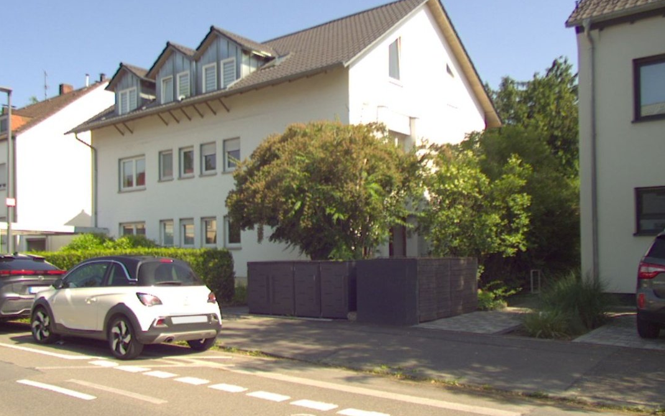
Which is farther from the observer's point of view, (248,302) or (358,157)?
(248,302)

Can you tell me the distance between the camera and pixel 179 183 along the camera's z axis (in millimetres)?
23953

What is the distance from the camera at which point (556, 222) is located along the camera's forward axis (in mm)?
16796

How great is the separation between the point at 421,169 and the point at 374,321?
531cm

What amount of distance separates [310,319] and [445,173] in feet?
16.0

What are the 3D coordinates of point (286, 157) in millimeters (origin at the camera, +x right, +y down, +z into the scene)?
(-966, -1006, 12905)

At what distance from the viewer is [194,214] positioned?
76.6 ft

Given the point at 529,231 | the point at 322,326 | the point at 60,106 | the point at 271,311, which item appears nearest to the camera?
the point at 322,326

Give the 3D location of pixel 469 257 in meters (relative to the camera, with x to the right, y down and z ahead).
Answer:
(2.90, 1.05, 13.61)

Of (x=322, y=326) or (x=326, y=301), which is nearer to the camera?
(x=322, y=326)

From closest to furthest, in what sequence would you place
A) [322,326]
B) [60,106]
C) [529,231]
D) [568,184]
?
[322,326]
[529,231]
[568,184]
[60,106]

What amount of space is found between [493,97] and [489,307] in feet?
57.1

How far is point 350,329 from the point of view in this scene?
396 inches

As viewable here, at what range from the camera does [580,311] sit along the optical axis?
34.9 ft

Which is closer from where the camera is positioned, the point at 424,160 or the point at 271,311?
the point at 271,311

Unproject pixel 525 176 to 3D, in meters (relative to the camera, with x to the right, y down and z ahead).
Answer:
(4.71, -0.73, 16.00)

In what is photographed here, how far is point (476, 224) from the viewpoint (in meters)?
14.1

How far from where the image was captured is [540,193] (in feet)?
53.4

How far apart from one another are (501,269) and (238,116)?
1089 centimetres

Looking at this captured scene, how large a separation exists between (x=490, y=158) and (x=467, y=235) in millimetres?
2800

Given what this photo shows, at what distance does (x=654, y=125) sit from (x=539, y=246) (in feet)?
13.4

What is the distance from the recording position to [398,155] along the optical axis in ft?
44.3

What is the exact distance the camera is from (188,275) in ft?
29.9
